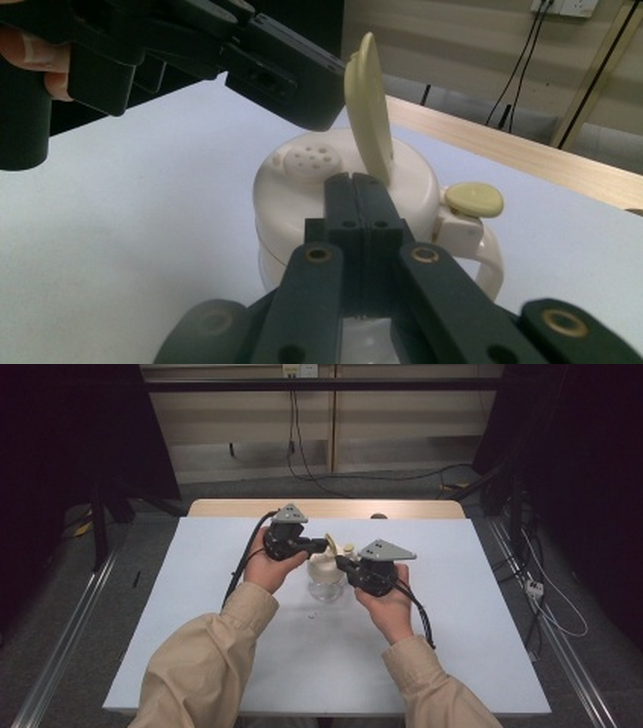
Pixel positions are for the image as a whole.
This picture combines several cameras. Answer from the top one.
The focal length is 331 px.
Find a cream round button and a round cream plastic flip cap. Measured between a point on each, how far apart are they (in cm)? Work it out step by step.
Cream round button: pixel (475, 199), depth ≈ 12.7 cm
Round cream plastic flip cap: pixel (369, 106), depth ≈ 11.0 cm
Gap across the image ≈ 5.4 cm
Depth gap = 12.7 − 11.0 = 1.7 cm
Distance = √(gap across the image² + depth gap²) = √(5.4² + 1.7²) = 5.7 cm
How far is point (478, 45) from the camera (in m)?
1.294
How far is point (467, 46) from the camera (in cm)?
131.9
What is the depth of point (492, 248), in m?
0.142
